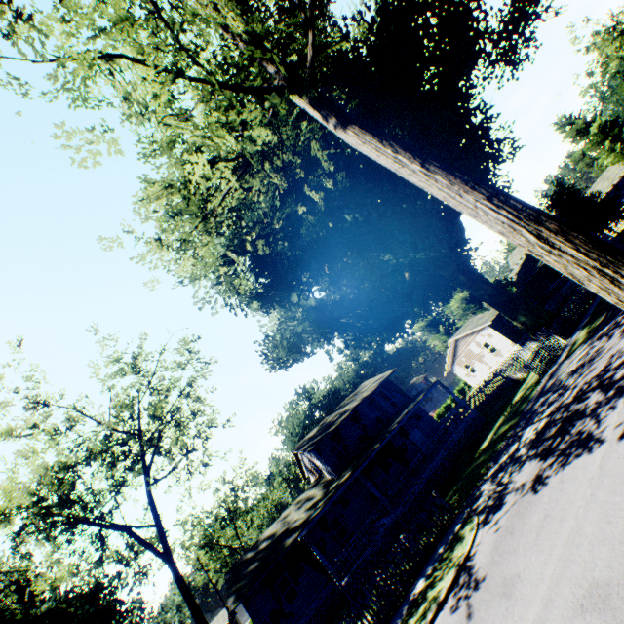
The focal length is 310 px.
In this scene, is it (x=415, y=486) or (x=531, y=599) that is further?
(x=415, y=486)

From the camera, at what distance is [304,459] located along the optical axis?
31.3m

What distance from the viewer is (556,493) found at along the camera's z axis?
28.7ft

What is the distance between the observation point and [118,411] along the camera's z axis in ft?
88.2

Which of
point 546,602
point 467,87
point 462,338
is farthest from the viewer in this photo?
point 462,338

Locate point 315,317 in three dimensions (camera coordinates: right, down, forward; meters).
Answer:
(0.25, 0.39, 22.80)

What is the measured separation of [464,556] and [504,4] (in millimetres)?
32525

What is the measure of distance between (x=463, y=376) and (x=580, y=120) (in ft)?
131

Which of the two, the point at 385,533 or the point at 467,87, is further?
the point at 467,87

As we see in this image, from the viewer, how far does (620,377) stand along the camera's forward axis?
10.7 meters

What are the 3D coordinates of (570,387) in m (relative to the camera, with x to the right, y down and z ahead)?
(11.53, 3.37, 13.90)

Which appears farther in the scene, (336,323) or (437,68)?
(437,68)

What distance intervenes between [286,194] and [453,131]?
56.1ft

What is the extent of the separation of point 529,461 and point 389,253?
580 inches

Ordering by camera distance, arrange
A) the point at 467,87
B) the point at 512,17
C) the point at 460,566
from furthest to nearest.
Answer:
the point at 467,87 → the point at 512,17 → the point at 460,566

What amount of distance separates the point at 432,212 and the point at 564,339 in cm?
1236

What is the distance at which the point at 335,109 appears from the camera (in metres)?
7.01

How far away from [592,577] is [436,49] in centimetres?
2900

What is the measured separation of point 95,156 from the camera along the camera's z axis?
5836 millimetres

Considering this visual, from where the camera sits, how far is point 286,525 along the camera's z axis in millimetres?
24906

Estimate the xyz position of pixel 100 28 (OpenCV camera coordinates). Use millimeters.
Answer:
(-3425, -4596, 5062)

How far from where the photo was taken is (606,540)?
20.1 ft

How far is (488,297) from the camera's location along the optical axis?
81.3ft
